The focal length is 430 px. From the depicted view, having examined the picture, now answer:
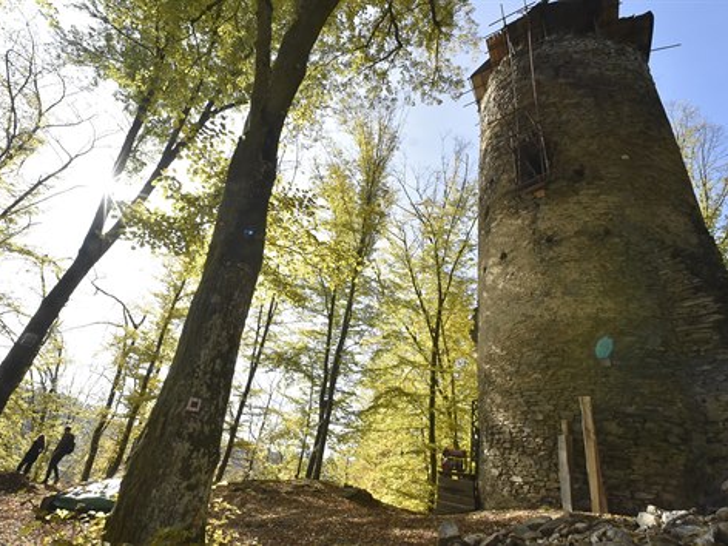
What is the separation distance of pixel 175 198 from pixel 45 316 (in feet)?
11.3

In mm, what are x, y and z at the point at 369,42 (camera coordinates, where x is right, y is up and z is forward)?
(106, 4169, 7862)

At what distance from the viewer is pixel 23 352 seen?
8.17m

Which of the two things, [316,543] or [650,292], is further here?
[650,292]

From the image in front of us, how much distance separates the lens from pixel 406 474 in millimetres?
12168

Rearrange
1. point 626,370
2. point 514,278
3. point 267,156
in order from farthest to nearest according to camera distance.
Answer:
1. point 514,278
2. point 626,370
3. point 267,156

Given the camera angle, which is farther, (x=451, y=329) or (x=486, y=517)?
(x=451, y=329)

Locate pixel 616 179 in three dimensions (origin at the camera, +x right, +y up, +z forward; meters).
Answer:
(4.57, 1.69, 7.72)

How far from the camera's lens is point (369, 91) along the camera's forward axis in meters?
8.89

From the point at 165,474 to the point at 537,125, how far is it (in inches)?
350

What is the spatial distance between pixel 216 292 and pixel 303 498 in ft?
20.4

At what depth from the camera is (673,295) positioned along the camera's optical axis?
21.9ft

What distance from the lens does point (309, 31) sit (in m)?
4.83

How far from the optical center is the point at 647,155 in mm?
8032

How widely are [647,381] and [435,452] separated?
605 cm

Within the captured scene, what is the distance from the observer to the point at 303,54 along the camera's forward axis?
4748mm

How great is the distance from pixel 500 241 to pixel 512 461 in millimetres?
4079

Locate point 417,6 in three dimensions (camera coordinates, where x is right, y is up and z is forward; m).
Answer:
(1.00, 4.97, 8.09)

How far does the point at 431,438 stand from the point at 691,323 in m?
6.83

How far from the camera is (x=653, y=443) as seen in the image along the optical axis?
19.1ft

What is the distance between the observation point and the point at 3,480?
809 cm

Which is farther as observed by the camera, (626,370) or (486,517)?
(626,370)

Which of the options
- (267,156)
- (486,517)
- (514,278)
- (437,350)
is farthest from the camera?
(437,350)
